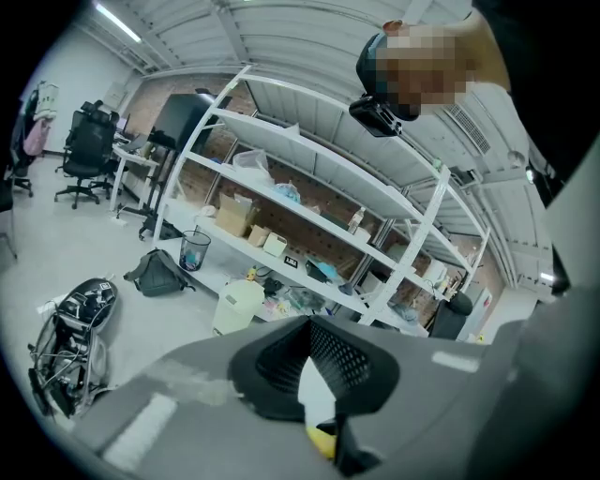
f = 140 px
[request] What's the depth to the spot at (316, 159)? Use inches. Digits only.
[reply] 39
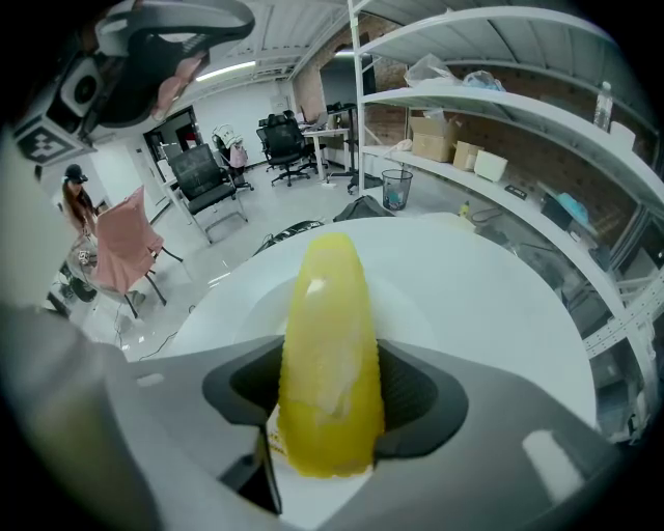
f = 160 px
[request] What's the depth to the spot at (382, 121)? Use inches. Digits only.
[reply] 56
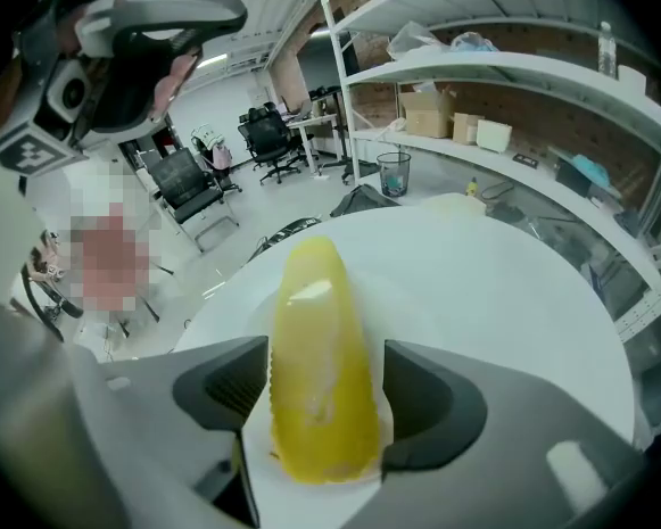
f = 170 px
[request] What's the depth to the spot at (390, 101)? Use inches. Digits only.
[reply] 48
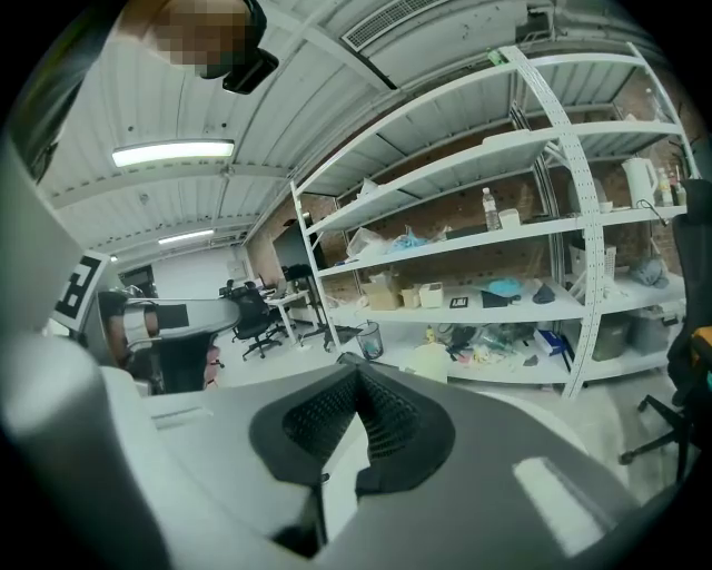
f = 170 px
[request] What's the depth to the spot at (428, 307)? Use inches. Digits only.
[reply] 41
